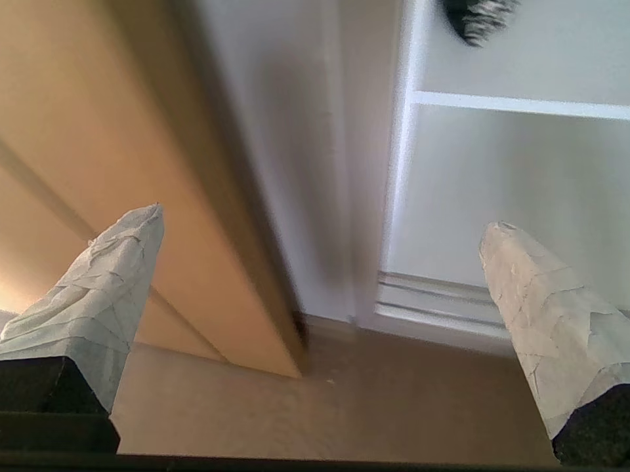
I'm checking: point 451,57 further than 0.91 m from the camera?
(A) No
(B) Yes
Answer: (A)
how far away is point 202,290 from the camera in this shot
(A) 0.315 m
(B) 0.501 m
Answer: (B)
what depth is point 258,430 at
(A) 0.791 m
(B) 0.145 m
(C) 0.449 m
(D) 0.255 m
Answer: (A)
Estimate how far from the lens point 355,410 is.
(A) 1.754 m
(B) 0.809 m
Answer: (B)
